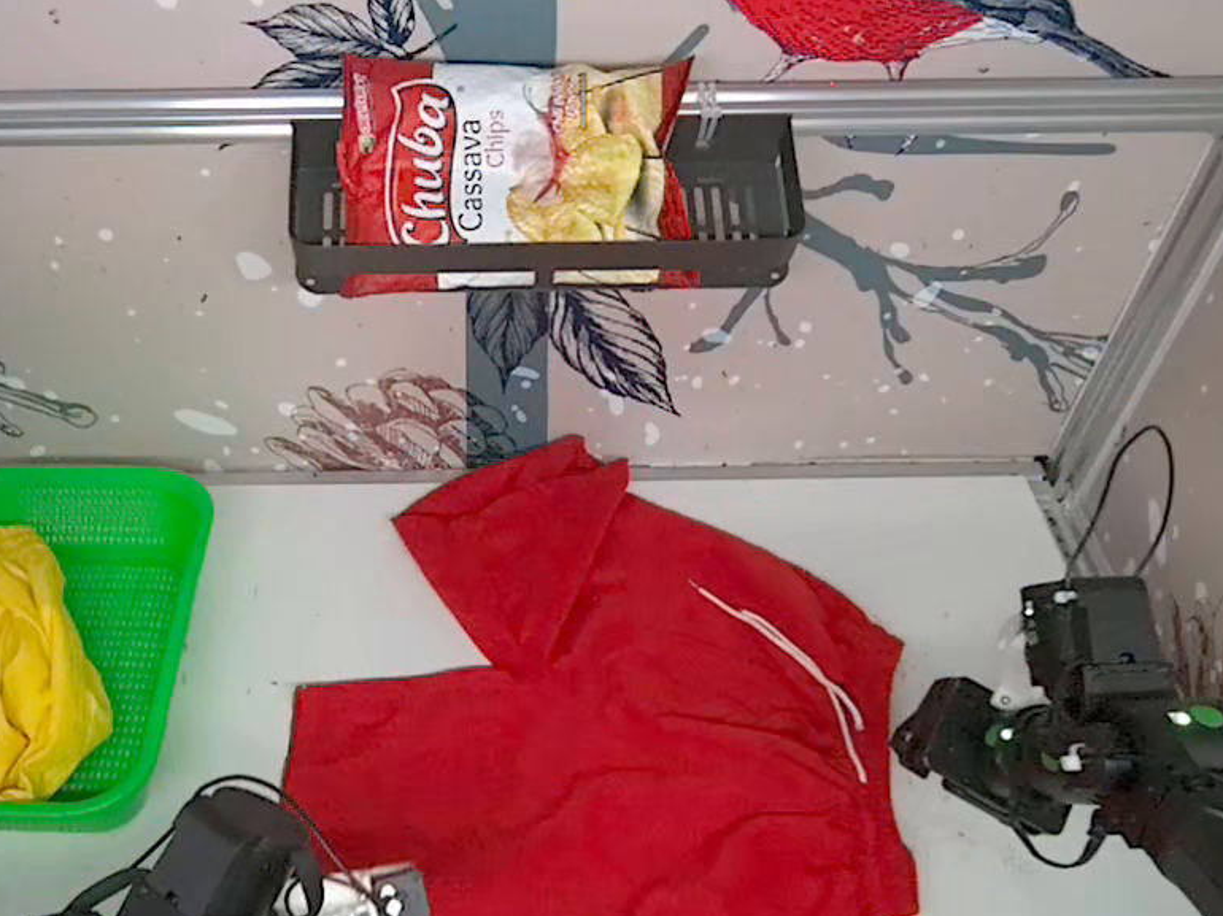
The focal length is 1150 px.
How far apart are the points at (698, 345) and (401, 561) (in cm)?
37.1
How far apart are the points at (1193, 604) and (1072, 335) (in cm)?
28.7
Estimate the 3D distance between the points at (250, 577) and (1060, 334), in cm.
84.3
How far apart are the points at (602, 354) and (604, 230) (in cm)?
29.4
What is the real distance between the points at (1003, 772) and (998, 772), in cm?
0.6
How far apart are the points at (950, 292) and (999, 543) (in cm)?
26.0
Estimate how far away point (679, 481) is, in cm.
123.0
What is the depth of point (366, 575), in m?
1.138
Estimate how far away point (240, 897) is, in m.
0.592
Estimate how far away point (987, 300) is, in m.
1.119
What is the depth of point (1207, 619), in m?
1.052
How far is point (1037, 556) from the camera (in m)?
1.172
